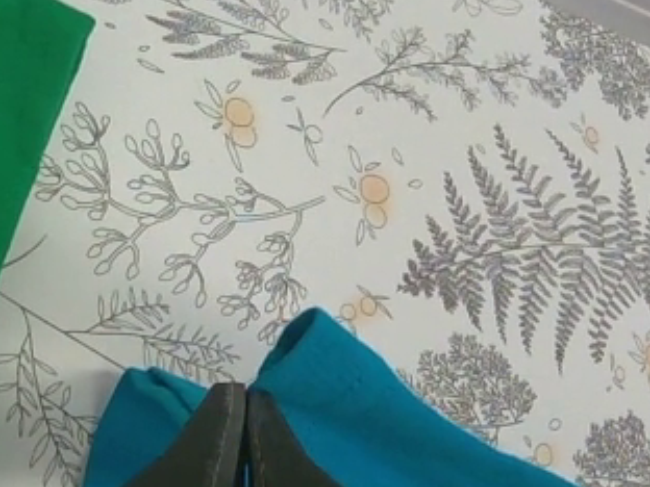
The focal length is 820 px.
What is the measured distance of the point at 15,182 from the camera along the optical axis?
21.4cm

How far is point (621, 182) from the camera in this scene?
37.7 centimetres

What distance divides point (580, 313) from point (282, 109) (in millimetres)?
152

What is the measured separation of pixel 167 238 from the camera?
25.3 centimetres

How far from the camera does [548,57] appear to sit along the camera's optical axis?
36.9 cm

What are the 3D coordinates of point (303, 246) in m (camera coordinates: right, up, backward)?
(-0.008, -0.001, -0.280)

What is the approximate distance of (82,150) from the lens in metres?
0.245

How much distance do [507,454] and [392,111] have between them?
13.5 cm

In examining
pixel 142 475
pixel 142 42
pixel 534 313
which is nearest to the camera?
pixel 142 475

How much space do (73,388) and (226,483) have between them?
0.146m

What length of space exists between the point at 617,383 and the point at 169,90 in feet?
0.717

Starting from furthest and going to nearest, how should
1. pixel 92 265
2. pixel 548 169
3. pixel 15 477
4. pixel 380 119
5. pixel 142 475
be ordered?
1. pixel 548 169
2. pixel 380 119
3. pixel 92 265
4. pixel 15 477
5. pixel 142 475

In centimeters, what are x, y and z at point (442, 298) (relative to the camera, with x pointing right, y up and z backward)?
(4.3, -2.1, -30.7)

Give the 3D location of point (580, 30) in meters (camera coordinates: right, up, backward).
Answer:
(0.113, 0.095, -0.385)

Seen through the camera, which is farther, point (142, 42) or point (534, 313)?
point (534, 313)

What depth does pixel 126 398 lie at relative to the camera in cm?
22.7

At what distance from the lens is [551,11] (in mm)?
377

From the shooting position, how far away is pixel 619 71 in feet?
1.292

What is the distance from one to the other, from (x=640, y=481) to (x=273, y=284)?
0.185 meters

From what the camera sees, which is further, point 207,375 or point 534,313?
point 534,313

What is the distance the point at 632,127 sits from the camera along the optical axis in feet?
1.278

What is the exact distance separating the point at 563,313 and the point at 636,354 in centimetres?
4.5

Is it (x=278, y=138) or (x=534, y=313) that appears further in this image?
(x=534, y=313)
